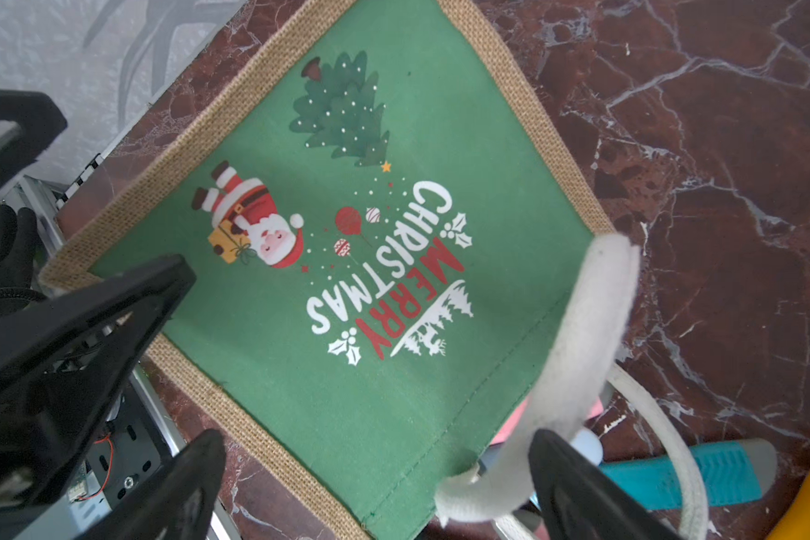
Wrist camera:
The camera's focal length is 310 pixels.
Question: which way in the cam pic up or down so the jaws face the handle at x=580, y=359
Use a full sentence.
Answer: The gripper, to aim squarely at the handle at x=580, y=359, must move in the image up.

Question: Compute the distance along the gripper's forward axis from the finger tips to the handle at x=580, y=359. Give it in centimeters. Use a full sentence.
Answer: In the gripper's forward direction, the gap from the tips to the handle at x=580, y=359 measures 1.8 centimetres.

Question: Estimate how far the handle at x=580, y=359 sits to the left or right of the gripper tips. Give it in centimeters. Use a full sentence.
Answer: The sideways correction needed to align the end effector with the handle at x=580, y=359 is 6.8 centimetres to the right.

